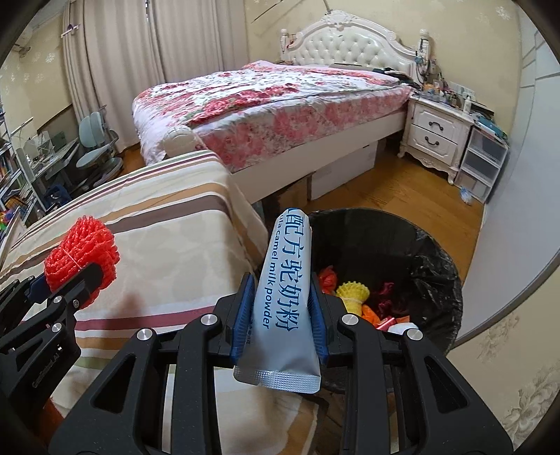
Prompt: Say the depth of the surface at x=421, y=225. No need to be exact. Spell it out.
Response: one hundred one centimetres

Prompt: What's the range from the camera to the surface at x=321, y=320? No need to be exact. Spell it out.
Response: eight centimetres

Prompt: How far off is the surface at x=271, y=203 from whoever took this picture? No need to be exact. Spell it out.
Response: one hundred centimetres

Prompt: Checking: how far is the surface at x=200, y=76 from my camera right now? No need to be exact. Spell it out.
Response: two hundred eighteen centimetres

Prompt: Which one's further back, the surface at x=235, y=139 or the surface at x=131, y=300?
Response: the surface at x=235, y=139

